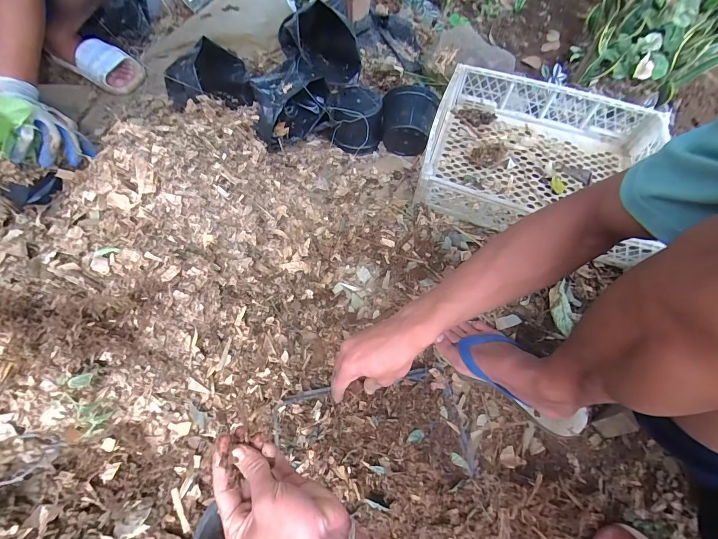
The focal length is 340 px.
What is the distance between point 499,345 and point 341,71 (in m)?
0.74

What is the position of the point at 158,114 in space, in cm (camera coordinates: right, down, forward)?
(-51.4, -39.6, 87.3)

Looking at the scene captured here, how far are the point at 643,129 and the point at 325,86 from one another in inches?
29.64

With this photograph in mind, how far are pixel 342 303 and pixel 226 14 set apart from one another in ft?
2.99

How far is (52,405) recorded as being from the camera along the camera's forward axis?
411 millimetres

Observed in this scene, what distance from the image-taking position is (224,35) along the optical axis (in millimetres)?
985

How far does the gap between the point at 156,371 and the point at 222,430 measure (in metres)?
0.12

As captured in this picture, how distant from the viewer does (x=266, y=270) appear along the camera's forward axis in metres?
0.64

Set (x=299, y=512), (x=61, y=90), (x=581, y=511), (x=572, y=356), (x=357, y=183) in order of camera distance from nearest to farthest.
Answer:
(x=299, y=512) < (x=572, y=356) < (x=581, y=511) < (x=357, y=183) < (x=61, y=90)

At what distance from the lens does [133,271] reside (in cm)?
51.8

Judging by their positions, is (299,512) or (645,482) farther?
(645,482)

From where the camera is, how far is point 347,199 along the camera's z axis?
2.578ft

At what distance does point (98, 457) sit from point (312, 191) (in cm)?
56.9

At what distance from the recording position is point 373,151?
86.9 centimetres

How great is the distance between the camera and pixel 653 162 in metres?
0.31

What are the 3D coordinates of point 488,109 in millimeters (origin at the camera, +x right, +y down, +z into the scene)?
(339, -419, 896)

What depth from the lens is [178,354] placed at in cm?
50.4

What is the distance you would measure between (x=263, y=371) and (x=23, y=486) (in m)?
0.29

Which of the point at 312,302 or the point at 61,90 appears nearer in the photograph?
the point at 312,302

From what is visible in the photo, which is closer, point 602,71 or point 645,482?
point 645,482

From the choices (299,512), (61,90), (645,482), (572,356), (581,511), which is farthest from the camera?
(61,90)

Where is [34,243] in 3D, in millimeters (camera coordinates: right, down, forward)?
(-506, -40, 532)

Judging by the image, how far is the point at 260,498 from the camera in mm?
287
